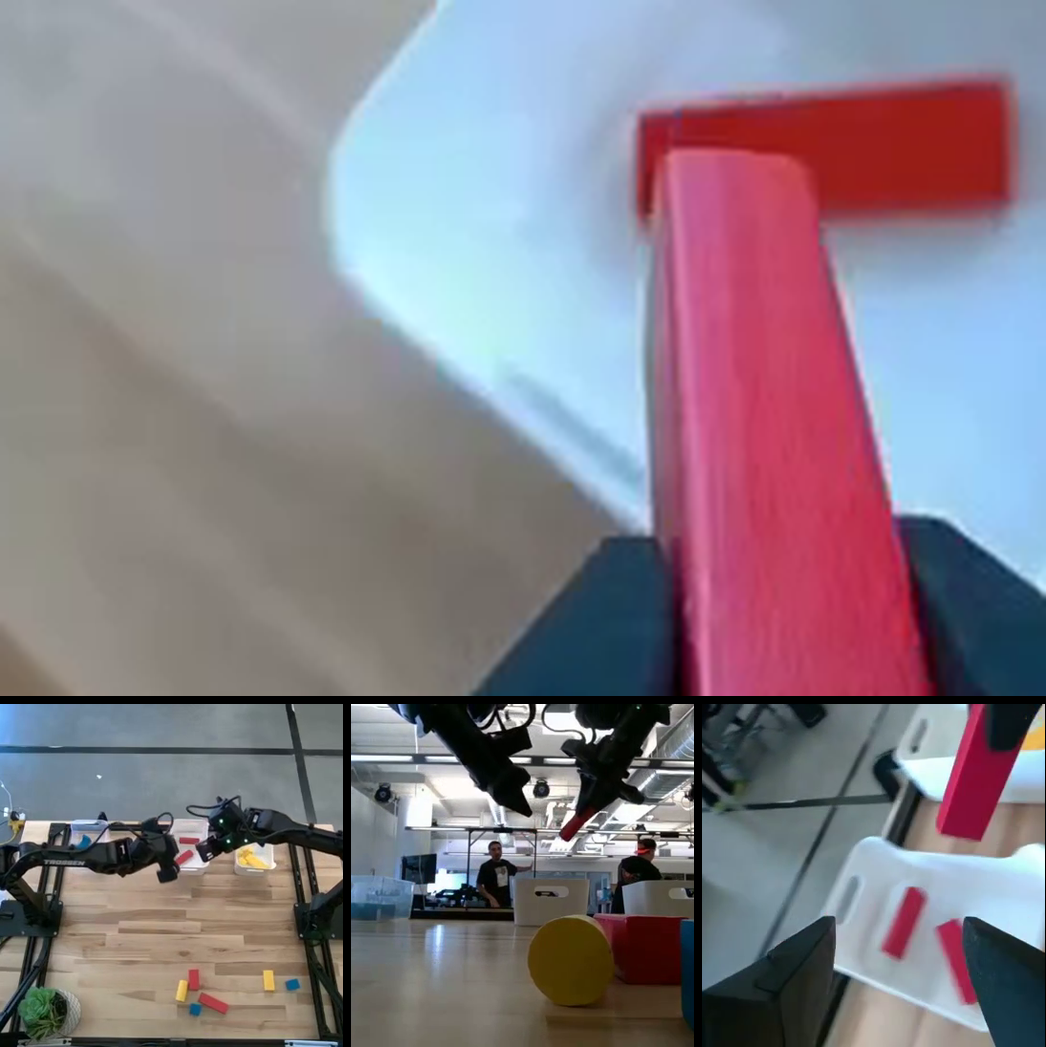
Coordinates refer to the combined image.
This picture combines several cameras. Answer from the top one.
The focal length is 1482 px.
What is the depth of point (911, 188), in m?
0.296
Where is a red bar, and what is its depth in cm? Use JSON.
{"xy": [771, 543], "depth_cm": 9.5}
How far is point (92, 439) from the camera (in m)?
0.351
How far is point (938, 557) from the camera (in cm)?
10.0
